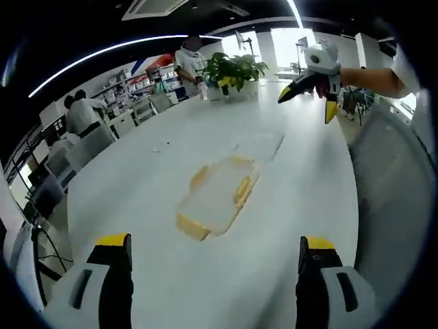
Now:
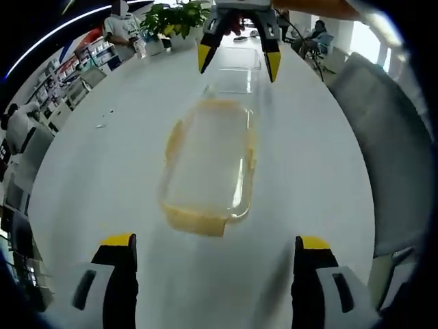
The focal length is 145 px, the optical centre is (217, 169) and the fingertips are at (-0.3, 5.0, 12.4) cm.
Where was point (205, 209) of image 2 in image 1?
[201, 222]
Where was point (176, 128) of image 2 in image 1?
[202, 170]
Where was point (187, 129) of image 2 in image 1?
[211, 172]
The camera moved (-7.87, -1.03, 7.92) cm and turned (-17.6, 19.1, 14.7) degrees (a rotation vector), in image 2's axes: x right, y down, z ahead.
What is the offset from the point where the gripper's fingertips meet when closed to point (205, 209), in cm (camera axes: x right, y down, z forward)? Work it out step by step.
In image 1: (201, 222)
Lens distortion: small
With the camera's turn undone = (201, 222) rotated by (17.6, -19.1, -14.7) degrees = (160, 186)
Parallax in x = 160 - 205 = -45 px
Pixels from centre = 160 - 217 = -57 px
Depth = (focal length × move right - pixels from centre × move ahead) / parallax = (145 × (-7.87) - (-57) × 7.92) / (-45) = (-1141.15 - (-451.44)) / (-45) = -689.71 / (-45) = 15.3 cm
Right of the camera ≈ -1.3 cm
Down from the camera ≈ 4.4 cm
Offset = (right, down, depth) - fingertips = (-1.3, 4.4, 15.3) - (-0.3, 5.0, 12.4) = (-1.0, -0.6, 2.9) cm
Would the fingertips close on that exact spot? no
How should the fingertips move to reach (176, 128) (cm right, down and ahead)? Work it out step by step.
In image 1: (202, 170)
Lens distortion: too large to triangulate
Depth ≈ 22.2 cm
Right of the camera ≈ -6.7 cm
Down from the camera ≈ -6.6 cm
Offset = (right, down, depth) - fingertips = (-6.7, -6.6, 22.2) - (-0.3, 5.0, 12.4) = (-6.4, -11.6, 9.8) cm
Would the fingertips close on that exact spot? no
